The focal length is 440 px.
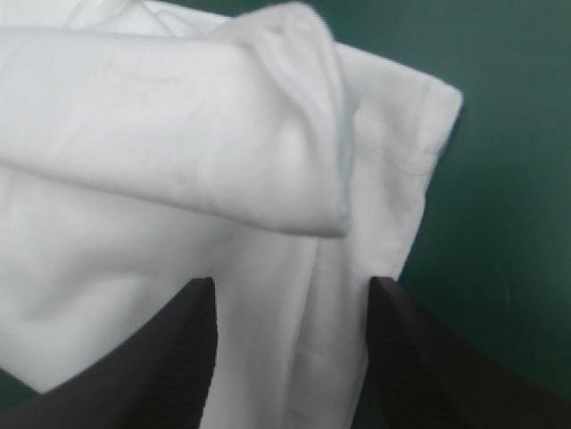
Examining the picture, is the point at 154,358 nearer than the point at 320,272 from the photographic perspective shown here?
Yes

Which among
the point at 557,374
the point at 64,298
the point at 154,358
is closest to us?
the point at 154,358

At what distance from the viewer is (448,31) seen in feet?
0.400

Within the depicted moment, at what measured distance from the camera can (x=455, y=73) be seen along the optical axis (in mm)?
121

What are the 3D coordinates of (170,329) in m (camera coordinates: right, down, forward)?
(-0.023, 0.028, 0.090)

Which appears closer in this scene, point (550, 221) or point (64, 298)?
point (550, 221)

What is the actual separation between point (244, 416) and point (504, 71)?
0.413ft

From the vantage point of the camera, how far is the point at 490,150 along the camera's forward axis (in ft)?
0.388

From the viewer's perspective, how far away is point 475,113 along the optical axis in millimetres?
119

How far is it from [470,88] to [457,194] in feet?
0.094

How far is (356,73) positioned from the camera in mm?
128

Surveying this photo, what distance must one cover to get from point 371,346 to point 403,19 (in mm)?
91

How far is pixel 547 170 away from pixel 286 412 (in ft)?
0.334

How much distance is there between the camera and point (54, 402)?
66 millimetres

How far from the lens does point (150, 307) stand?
0.475 feet

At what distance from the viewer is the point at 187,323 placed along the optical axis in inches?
3.69

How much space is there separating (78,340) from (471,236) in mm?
127

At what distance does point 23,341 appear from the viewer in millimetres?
146

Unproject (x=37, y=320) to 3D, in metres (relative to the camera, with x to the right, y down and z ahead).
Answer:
(-0.081, 0.042, 0.147)

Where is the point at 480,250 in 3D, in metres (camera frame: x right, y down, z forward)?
(0.053, 0.015, 0.119)

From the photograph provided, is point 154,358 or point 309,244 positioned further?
point 309,244

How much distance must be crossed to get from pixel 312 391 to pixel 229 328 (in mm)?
32

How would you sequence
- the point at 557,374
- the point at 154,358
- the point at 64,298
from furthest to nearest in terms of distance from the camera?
the point at 64,298
the point at 557,374
the point at 154,358
